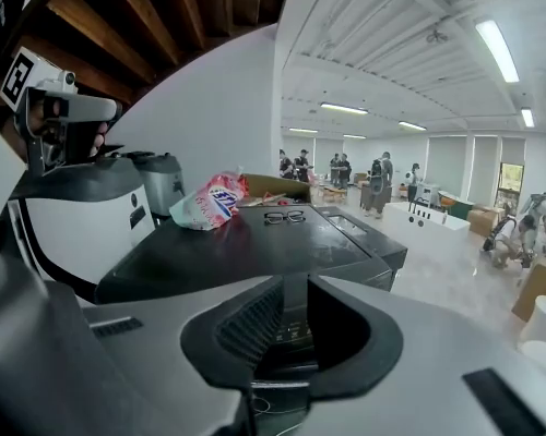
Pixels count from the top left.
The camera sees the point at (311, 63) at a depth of 1.72 metres.
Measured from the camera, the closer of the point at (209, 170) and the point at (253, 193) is the point at (253, 193).
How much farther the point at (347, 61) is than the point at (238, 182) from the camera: 1.07 metres.
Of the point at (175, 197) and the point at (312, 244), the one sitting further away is the point at (175, 197).
